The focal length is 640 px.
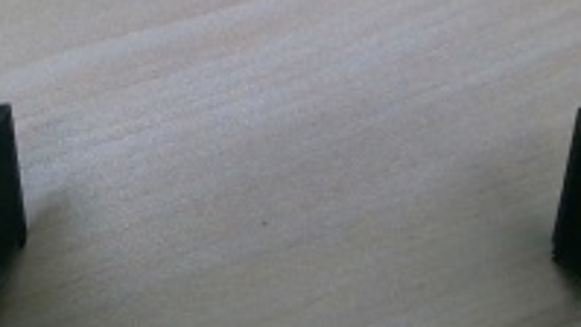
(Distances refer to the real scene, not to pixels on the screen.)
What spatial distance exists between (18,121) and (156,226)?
0.03 meters

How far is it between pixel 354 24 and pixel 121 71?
0.05 metres

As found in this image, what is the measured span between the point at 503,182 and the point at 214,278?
2.06 inches

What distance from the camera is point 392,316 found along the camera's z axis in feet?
0.34

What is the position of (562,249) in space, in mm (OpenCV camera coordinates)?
(43, 14, 107)

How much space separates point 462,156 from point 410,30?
2.7 cm

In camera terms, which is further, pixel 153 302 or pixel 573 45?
pixel 573 45

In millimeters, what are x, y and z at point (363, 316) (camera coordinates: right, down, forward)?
(11, 24, 103)

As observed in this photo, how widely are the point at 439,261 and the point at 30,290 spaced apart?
0.217 feet

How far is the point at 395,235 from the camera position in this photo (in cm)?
10.9

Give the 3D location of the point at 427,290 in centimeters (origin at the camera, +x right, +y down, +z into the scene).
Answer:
(2.1, 2.0, 10.6)

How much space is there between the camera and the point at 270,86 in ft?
0.38

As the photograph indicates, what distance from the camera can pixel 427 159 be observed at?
11.4 cm

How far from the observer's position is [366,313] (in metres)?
0.10

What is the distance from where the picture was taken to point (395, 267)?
0.11 m

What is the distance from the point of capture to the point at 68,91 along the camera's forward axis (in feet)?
0.37

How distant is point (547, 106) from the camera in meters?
0.12

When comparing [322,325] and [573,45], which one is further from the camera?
[573,45]

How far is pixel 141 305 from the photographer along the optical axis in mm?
101

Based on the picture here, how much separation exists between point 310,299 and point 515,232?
0.04 m
